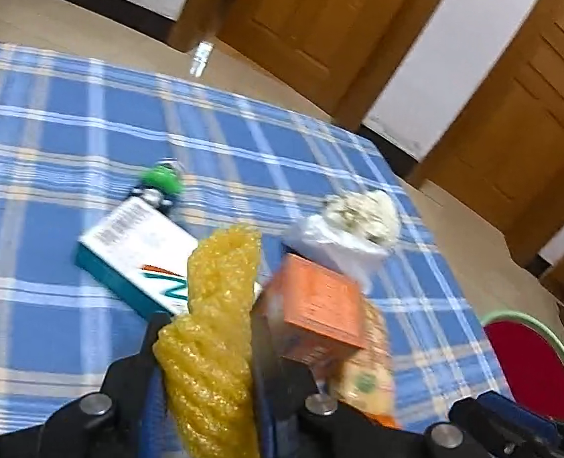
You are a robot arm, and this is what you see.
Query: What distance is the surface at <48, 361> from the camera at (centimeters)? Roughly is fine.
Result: 15
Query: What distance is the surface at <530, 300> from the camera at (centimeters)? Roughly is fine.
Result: 196
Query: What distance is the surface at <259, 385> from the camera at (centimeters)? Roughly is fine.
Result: 9
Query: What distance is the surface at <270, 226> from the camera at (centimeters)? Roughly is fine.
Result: 30
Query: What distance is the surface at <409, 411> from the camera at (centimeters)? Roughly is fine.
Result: 24
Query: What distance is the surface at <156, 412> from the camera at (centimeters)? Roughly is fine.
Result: 8
